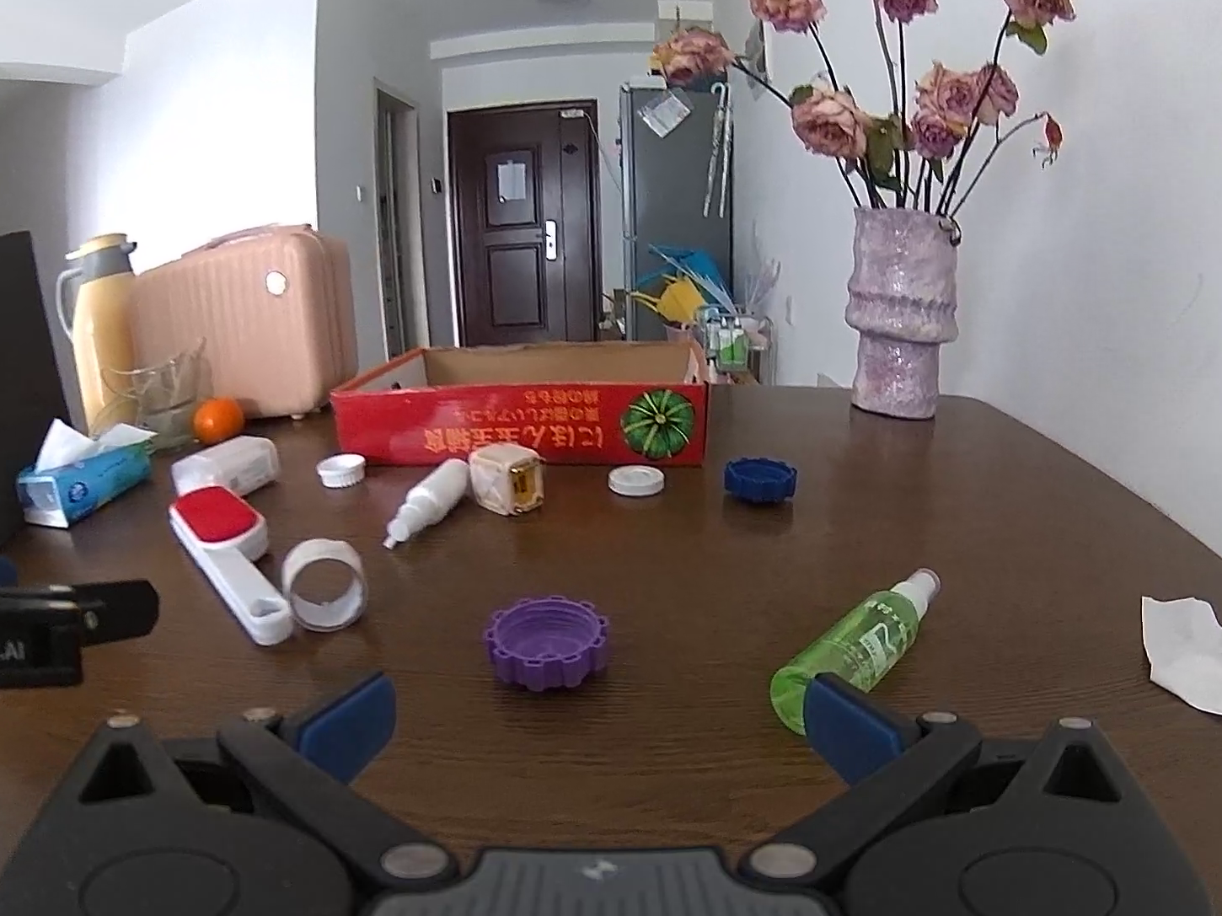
Query: Should a gripper that must stay clear of the small white bottle near column 431, row 499 avoid moving left from the green spray bottle near column 857, row 646, as seen by the camera?
Result: yes
Query: If this camera image were flipped horizontally once, which side of the small white bottle near column 431, row 499 would the green spray bottle near column 857, row 646 be on: right or left?
Result: left
Query: If a vertical line is drawn on the image halfway between the purple cap near column 547, row 642 and the blue cap near column 760, row 479, is the purple cap near column 547, row 642 to its left or right?
Result: left
Query: A person stands across from the camera looking straight at it. To that person, is the purple cap near column 547, row 642 on the left or right side of the blue cap near column 760, row 479?
Result: right
Query: If the two were slid sideways, each keeping its distance from the camera, until they overlapped in the picture, which of the cream cube near column 507, row 478 or the purple cap near column 547, row 642 would be on top?
Result: the purple cap
Query: Which is safer from a crop that removes the bottom part of the photo, the cream cube near column 507, row 478 or the purple cap near column 547, row 642?
Result: the cream cube
